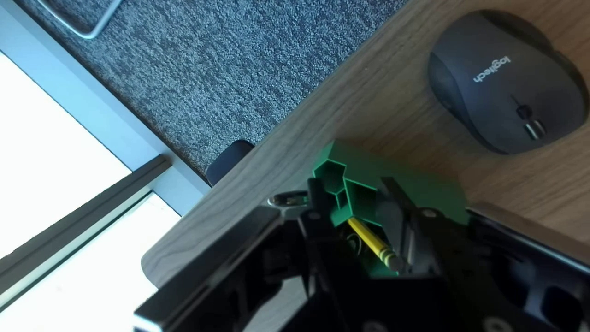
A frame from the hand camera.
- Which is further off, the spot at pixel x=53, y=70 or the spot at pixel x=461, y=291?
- the spot at pixel x=53, y=70
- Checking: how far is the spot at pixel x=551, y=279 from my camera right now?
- 9.5 centimeters
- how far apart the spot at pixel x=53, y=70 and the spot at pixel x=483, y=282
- 143.6 centimeters
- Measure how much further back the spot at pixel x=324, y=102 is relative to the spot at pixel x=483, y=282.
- 18.7 centimeters
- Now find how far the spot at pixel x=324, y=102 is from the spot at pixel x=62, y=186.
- 106.7 centimeters
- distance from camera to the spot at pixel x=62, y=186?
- 103.7 centimeters
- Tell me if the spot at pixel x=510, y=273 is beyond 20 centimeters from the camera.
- no
